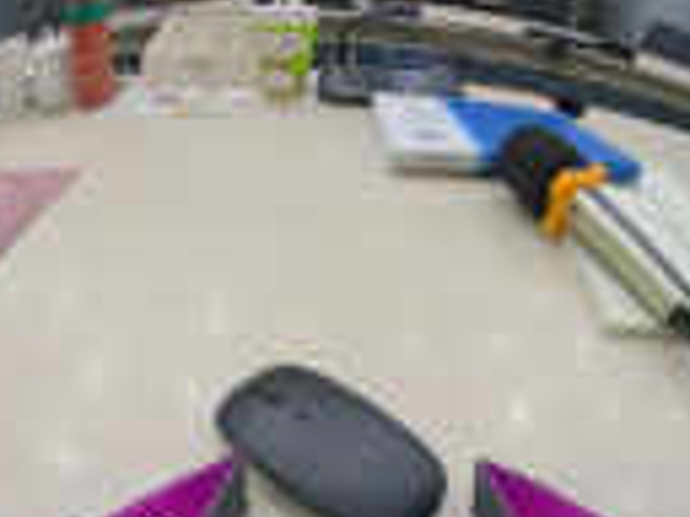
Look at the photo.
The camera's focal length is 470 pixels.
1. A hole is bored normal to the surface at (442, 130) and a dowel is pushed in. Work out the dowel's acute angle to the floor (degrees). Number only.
87
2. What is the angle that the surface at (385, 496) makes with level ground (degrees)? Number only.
11
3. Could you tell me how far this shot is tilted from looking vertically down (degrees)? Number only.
54
